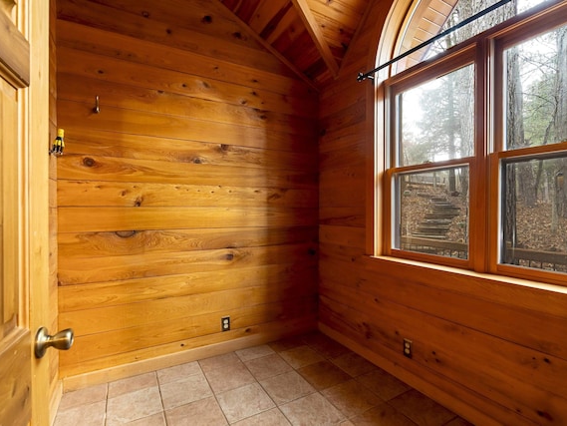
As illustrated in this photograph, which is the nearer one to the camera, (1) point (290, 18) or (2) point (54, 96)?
(2) point (54, 96)

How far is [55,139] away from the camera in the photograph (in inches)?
70.1

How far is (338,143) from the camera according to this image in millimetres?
2571

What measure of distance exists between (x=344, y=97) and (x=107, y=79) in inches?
69.2

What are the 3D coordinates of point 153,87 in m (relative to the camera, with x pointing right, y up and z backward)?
(-0.93, 0.91, -2.20)

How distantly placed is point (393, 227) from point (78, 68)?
2.38 metres

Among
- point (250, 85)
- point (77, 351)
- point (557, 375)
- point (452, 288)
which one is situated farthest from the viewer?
point (250, 85)

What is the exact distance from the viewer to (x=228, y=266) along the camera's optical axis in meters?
2.46

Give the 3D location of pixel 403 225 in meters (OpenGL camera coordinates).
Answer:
(0.87, -0.09, -2.17)

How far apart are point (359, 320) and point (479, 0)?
2.27 metres

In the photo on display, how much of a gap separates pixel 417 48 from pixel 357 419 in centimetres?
221

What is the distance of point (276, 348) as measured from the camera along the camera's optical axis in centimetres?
252

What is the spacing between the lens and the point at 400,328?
202 centimetres

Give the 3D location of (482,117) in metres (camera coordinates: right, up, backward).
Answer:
(1.12, 0.54, -1.65)

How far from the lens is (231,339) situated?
248cm

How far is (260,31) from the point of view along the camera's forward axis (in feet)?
8.30

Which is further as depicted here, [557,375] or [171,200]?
[171,200]

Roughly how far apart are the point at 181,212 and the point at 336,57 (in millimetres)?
1767

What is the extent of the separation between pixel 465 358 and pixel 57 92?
9.51ft

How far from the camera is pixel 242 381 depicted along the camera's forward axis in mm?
2058

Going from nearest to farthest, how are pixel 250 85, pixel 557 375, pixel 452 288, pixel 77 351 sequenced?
1. pixel 557 375
2. pixel 452 288
3. pixel 77 351
4. pixel 250 85

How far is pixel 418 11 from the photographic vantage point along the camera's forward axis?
209cm

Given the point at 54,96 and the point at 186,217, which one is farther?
the point at 186,217
